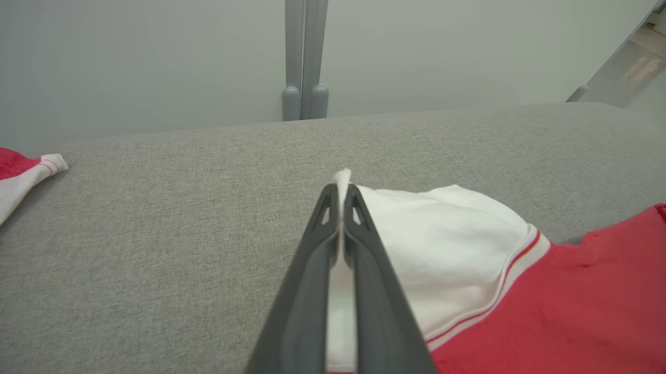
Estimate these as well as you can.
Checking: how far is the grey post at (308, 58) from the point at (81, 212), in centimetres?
It's about 45.0 cm.
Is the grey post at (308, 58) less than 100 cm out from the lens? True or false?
True.
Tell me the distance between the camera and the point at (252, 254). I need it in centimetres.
It's about 16.9 cm away.
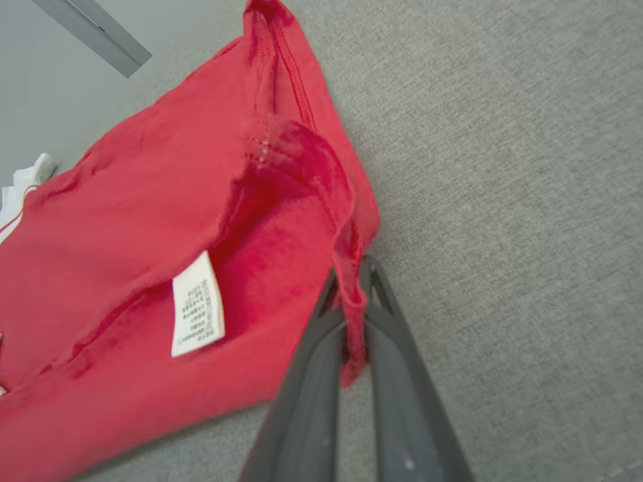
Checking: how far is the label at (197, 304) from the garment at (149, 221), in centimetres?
It's about 8.6 cm.
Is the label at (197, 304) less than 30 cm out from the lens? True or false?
True.
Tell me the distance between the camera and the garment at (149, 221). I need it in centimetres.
It's about 19.8 cm away.
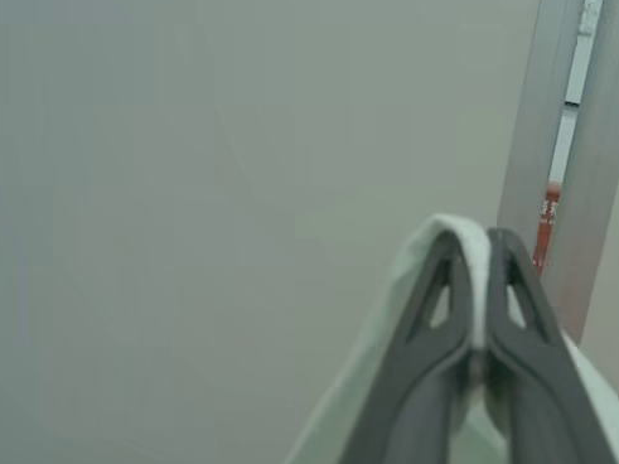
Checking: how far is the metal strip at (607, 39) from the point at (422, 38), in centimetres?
It's about 12.3 cm.
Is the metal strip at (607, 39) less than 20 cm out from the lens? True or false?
False.
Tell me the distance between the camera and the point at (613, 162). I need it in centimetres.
It's about 39.1 cm away.
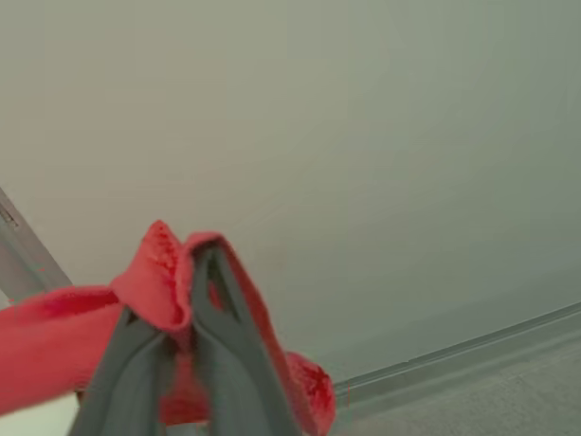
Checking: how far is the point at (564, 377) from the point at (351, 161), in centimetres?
It's about 25.4 cm.
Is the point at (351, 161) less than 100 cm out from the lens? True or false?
True.
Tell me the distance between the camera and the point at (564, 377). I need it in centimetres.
It's about 28.9 cm away.
